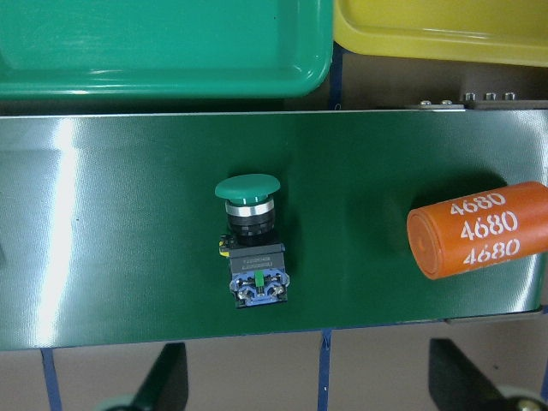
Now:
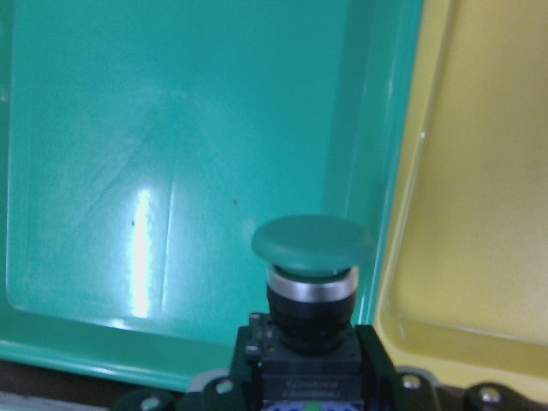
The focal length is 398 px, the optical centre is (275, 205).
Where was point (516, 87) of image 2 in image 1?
out of view
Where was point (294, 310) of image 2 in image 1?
moved
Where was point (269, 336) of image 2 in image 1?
moved
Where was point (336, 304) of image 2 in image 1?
moved
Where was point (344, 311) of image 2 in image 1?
moved
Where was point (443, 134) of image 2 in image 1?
out of view
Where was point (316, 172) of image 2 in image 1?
out of view
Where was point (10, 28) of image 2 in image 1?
out of view
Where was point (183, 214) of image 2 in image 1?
out of view
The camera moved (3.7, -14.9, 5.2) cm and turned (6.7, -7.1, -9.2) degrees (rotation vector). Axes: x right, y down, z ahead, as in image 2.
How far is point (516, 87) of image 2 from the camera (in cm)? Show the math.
Same point in image 1: out of view, so can't triangulate
Estimated depth ≈ 22.7 cm
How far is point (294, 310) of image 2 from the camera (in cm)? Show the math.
Same point in image 1: it moved, so can't triangulate
Estimated depth ≈ 12.7 cm
